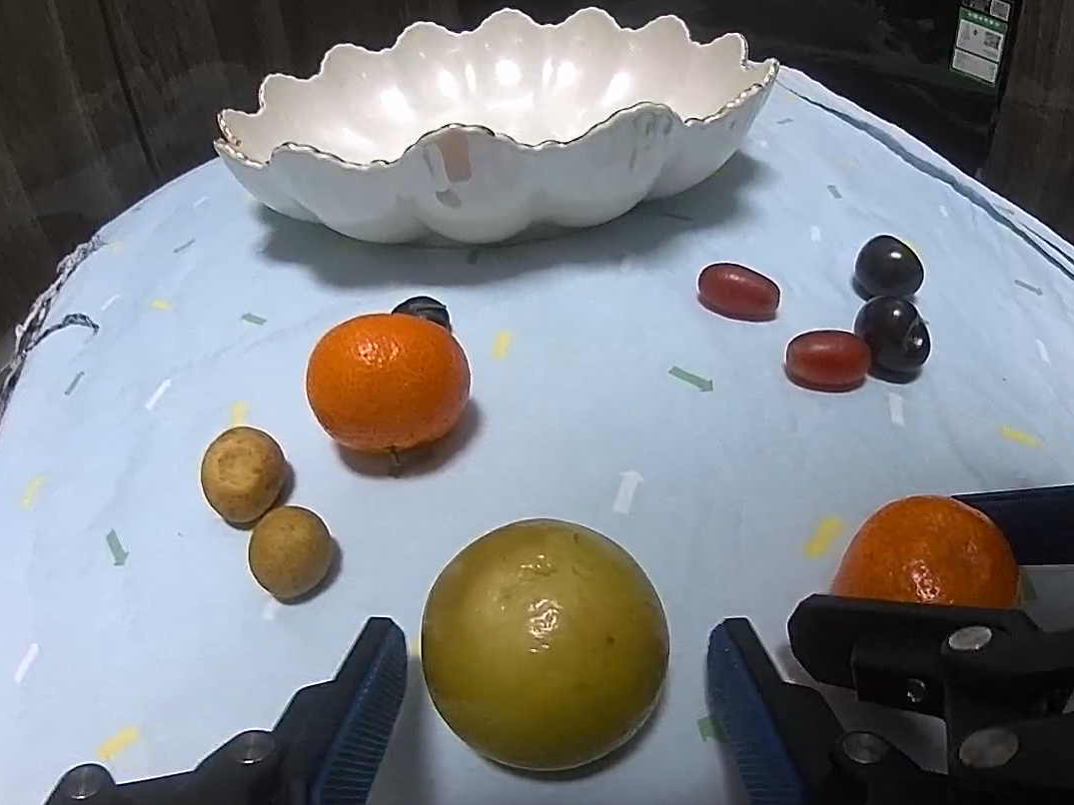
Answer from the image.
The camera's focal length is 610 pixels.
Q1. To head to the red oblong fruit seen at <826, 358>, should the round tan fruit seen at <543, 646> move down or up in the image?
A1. up

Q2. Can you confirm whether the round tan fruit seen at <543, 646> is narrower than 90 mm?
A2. yes

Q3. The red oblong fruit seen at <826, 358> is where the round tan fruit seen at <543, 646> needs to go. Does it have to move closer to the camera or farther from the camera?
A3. farther

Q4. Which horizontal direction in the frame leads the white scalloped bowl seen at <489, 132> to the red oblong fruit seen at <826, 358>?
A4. right

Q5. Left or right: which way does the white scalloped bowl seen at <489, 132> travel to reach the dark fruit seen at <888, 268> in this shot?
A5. right

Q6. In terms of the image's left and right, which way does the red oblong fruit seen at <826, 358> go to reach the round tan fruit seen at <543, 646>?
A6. left

